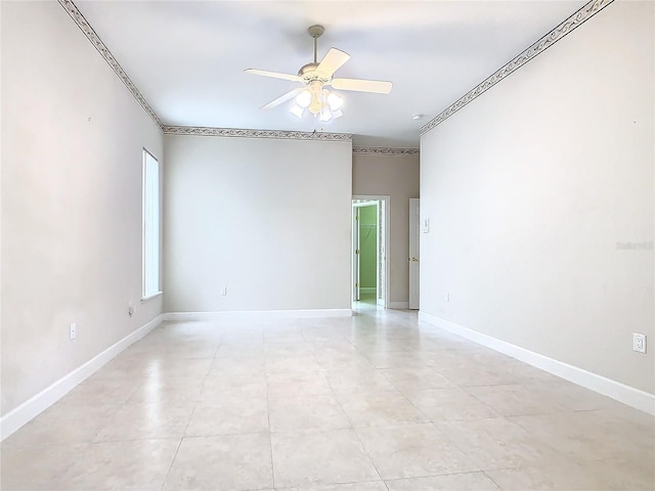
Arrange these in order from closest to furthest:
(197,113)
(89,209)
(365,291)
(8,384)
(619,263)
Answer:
(8,384), (619,263), (89,209), (197,113), (365,291)

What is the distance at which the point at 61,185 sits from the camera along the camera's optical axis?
9.04 feet

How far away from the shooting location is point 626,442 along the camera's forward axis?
2.09 meters

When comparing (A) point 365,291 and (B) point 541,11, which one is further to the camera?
(A) point 365,291

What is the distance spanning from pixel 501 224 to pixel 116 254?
3.63 meters

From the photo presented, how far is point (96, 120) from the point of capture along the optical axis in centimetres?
338

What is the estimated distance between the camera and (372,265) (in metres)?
10.6

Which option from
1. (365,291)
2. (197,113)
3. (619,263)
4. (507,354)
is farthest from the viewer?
(365,291)

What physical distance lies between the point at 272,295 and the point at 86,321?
125 inches

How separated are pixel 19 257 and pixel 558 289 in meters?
3.60

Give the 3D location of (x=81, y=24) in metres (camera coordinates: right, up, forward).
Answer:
(-1.80, 1.62, 3.02)

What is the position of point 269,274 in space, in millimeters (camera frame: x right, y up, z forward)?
(-860, -434, 6160)

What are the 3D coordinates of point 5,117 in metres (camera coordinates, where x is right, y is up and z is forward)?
(-1.64, 0.66, 2.12)

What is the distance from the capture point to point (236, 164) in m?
6.11

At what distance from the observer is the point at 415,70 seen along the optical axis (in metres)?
3.97

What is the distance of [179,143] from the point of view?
19.6 feet

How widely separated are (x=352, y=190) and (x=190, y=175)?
262 cm

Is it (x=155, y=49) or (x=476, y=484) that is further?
(x=155, y=49)

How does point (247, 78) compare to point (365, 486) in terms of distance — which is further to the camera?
point (247, 78)

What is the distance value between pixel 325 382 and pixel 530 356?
5.90 feet

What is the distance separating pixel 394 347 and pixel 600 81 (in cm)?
282

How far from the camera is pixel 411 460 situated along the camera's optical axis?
6.24ft

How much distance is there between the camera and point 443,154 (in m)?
5.21
